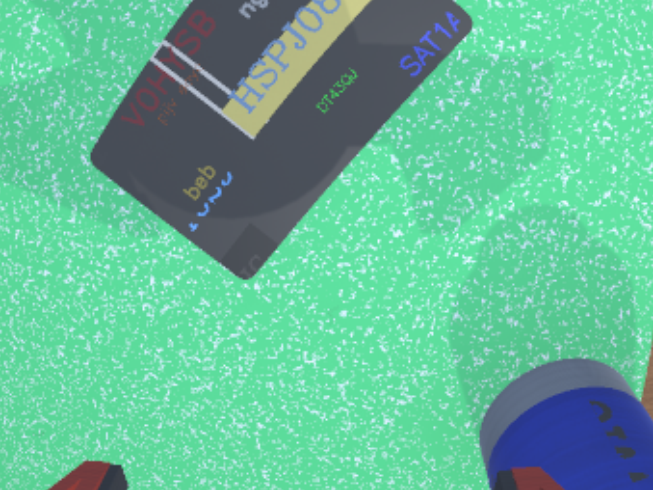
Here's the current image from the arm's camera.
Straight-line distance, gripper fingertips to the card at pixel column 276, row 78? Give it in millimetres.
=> 88
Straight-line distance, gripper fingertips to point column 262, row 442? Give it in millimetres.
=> 82
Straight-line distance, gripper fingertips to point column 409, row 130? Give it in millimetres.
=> 82
